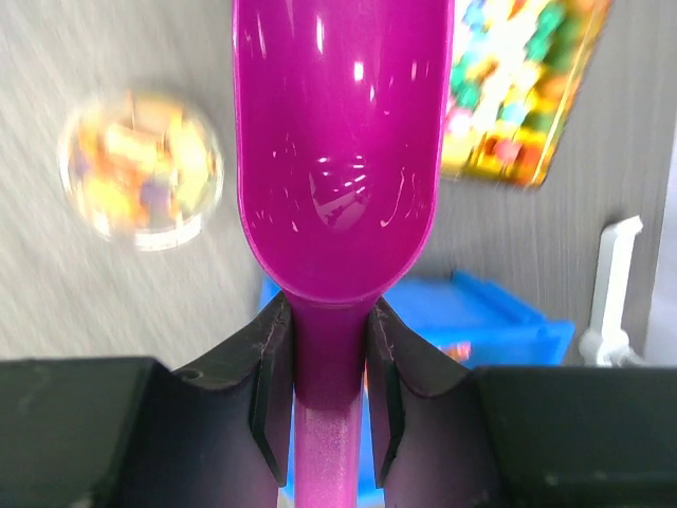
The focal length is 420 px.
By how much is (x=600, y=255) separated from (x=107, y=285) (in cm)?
50.7

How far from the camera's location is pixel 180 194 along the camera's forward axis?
0.271 meters

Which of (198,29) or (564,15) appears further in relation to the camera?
(564,15)

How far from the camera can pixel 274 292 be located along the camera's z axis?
29.1cm

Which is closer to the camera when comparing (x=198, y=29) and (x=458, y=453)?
(x=458, y=453)

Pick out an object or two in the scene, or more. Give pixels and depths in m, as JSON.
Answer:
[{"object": "cup", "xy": [140, 169], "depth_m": 0.251}, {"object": "scoop", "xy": [339, 158], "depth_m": 0.138}]

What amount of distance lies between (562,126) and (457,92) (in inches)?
3.48

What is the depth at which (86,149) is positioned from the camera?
240 millimetres

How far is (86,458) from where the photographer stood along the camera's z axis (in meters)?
0.030

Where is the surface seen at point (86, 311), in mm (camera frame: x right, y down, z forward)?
(-182, 42, 294)

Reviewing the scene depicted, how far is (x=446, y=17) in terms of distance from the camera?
0.346 feet

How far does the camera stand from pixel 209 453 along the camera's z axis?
0.054 meters

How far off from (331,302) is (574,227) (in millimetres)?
424

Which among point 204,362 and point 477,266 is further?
point 477,266

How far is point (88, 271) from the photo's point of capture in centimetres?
28.4

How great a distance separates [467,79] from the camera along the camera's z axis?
0.317 meters

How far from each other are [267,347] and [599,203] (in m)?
0.475

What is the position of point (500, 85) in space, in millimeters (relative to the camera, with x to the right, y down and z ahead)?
(128, -134, 327)
